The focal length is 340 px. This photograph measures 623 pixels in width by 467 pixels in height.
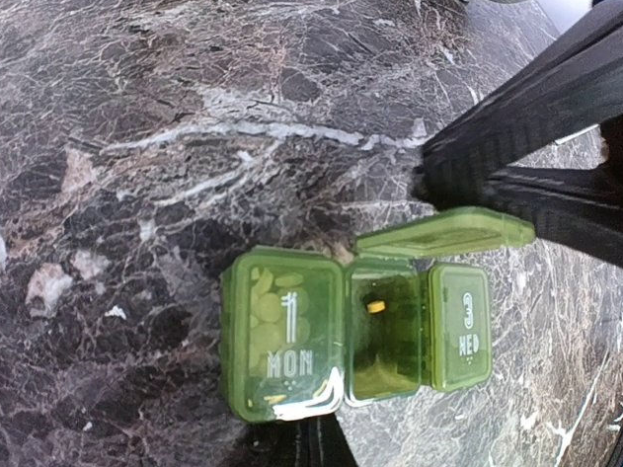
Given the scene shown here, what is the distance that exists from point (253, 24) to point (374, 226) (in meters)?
0.097

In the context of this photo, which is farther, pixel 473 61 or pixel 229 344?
pixel 473 61

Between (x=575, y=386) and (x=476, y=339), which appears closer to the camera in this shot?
(x=476, y=339)

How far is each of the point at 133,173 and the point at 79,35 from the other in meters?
0.065

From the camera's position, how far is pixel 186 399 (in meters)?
0.084

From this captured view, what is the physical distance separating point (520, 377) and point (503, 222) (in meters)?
0.127

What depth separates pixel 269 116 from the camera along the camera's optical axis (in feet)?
0.377

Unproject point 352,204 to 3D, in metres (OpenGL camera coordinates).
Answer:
(0.015, 0.010, -0.120)

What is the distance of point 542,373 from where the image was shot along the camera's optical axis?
0.151 m

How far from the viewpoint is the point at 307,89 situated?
0.124m

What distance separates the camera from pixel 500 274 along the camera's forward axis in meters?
0.148

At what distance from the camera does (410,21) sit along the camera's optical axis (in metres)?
0.168

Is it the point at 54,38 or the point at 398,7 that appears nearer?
the point at 54,38

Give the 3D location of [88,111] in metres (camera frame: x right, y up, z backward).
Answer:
(-0.072, 0.040, -0.089)

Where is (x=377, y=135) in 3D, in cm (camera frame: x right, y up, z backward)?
(2.7, 4.0, -13.3)

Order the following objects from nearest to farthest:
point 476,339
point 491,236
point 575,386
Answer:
point 491,236, point 476,339, point 575,386

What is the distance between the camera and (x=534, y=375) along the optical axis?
14.8cm

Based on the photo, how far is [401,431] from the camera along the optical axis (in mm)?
109

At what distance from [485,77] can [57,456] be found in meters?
0.281

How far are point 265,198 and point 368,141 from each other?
2.01 inches

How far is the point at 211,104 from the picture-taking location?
107mm

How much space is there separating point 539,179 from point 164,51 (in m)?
0.128

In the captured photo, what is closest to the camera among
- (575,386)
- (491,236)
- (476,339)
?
(491,236)
